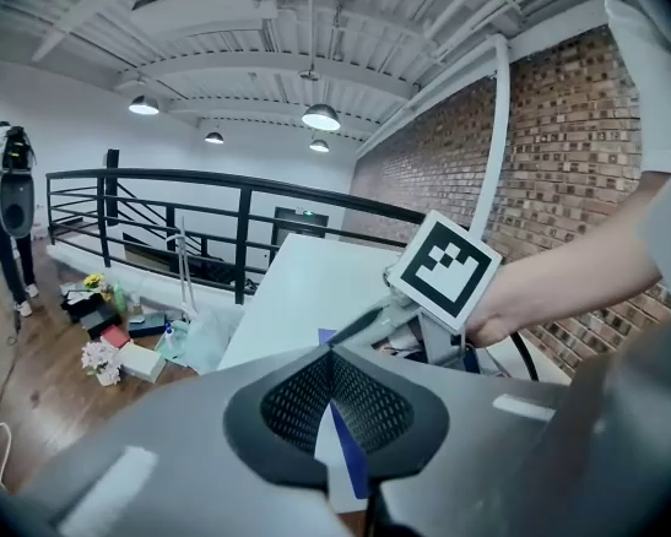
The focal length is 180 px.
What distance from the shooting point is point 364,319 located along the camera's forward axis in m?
0.183

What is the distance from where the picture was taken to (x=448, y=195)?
1464 millimetres

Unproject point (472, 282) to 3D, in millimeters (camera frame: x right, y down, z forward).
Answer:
(95, 11, 112)

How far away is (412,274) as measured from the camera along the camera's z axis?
0.124 meters

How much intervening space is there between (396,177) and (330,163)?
143.31 inches

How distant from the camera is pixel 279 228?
628.1 centimetres

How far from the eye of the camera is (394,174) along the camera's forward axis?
267.6cm

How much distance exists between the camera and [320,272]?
1.530 ft

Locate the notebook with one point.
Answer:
(351, 471)

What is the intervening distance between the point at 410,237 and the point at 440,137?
45.81 inches

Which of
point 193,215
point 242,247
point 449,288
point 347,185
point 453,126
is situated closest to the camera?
point 449,288

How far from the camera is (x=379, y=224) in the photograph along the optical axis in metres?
3.042

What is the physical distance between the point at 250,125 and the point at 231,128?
66.2 centimetres

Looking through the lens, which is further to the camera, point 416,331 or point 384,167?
point 384,167

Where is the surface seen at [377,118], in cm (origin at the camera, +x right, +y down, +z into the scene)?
(98.4, -344.3, 345.1)

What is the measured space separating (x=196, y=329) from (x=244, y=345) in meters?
0.907

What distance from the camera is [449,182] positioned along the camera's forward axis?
1446 millimetres
